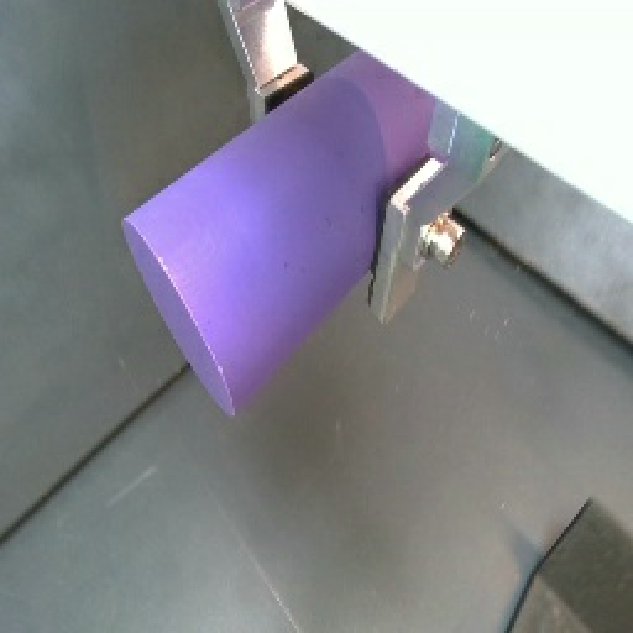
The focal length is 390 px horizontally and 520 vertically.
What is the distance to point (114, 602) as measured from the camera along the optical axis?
197mm

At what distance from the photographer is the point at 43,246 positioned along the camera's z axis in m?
0.21

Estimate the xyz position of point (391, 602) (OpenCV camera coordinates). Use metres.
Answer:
(0.043, 0.110, 0.199)

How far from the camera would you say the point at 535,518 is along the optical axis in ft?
0.71

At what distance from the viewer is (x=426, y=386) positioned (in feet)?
0.83

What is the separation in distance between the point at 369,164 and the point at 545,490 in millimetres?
192

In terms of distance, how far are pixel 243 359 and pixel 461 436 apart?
179 mm

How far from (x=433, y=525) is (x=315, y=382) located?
95mm

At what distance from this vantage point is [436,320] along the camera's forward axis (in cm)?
27.9

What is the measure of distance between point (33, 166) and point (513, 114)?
0.23 m

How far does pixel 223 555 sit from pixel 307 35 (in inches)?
10.51

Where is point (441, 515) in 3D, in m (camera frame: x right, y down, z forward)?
(0.075, 0.083, 0.218)

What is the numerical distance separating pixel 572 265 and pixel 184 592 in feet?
0.98

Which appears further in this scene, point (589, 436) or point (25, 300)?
point (589, 436)

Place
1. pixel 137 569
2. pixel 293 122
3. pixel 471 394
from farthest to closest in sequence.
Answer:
pixel 471 394 → pixel 137 569 → pixel 293 122

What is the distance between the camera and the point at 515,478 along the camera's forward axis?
0.23 m

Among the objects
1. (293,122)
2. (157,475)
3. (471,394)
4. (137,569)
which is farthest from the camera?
(471,394)

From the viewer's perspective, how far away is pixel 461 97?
68mm

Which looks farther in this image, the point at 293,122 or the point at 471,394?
the point at 471,394

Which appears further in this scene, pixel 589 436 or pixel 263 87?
pixel 589 436

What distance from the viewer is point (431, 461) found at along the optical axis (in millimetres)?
232

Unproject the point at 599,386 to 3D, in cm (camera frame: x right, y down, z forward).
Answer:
(19.4, 3.4, 25.6)

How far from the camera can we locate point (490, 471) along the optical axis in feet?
0.75
